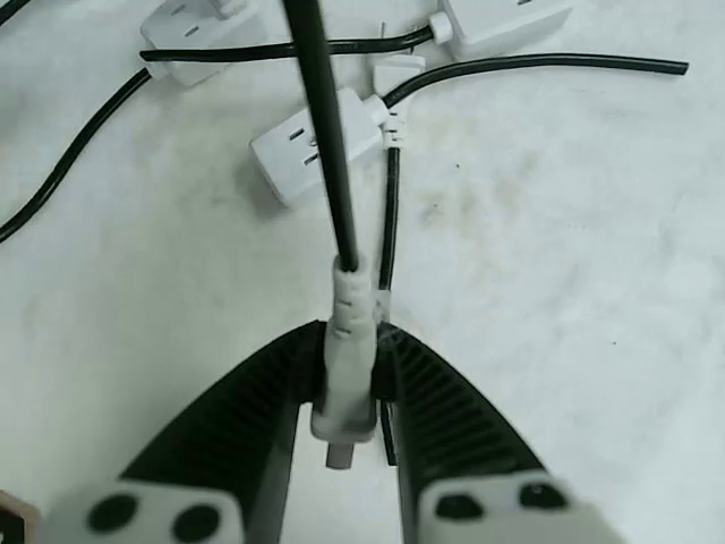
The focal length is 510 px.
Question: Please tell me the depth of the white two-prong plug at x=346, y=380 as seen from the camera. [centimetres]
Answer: The white two-prong plug at x=346, y=380 sits about 12.0 centimetres away.

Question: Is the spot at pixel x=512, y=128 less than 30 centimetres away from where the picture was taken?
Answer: yes

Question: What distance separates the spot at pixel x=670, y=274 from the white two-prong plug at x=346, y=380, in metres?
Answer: That's roughly 0.151 metres.

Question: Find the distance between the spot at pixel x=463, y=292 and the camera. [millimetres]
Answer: Roughly 209 millimetres.

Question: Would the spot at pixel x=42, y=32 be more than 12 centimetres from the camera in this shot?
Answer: yes

